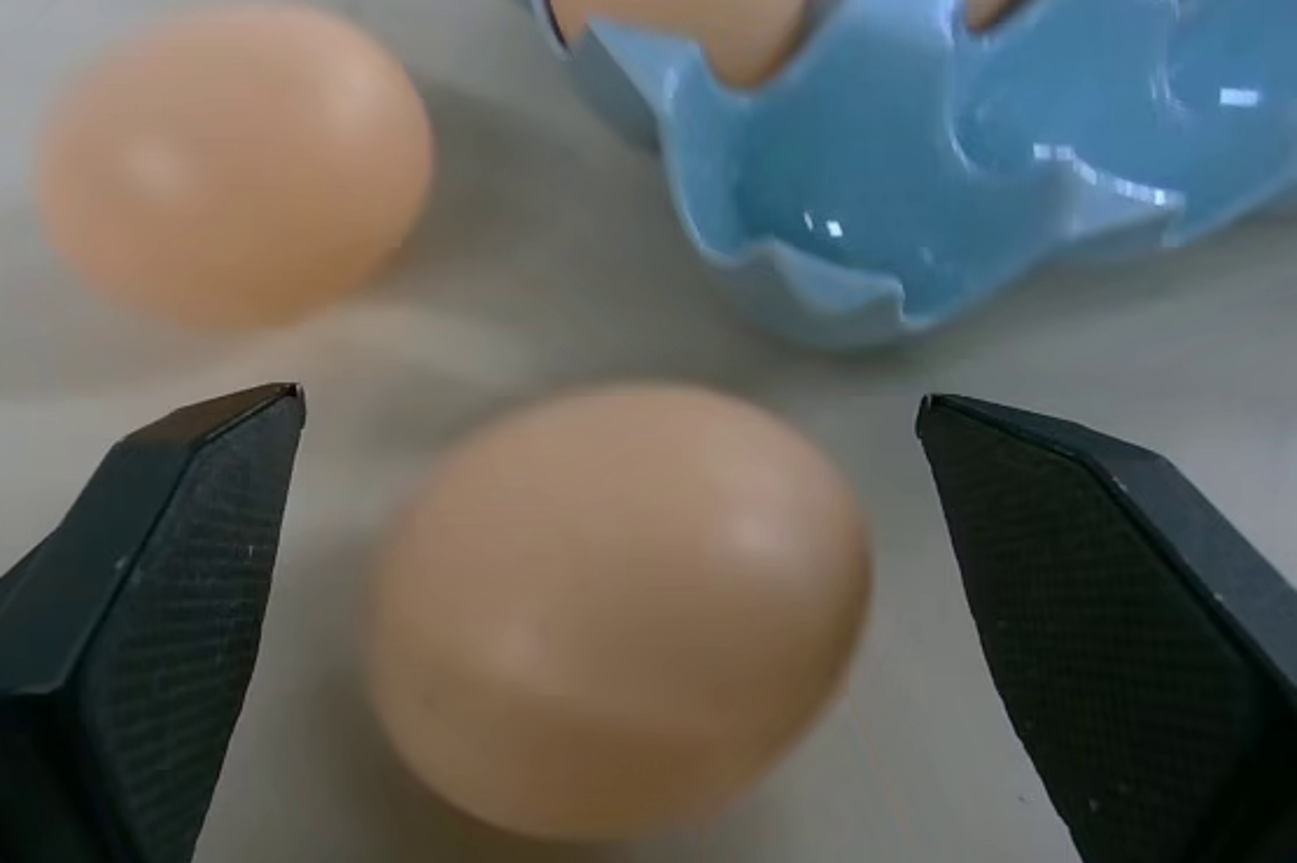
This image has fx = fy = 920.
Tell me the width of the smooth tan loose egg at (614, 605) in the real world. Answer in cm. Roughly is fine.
About 5 centimetres across.
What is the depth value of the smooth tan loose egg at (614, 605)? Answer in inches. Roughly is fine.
The depth is 3 inches.
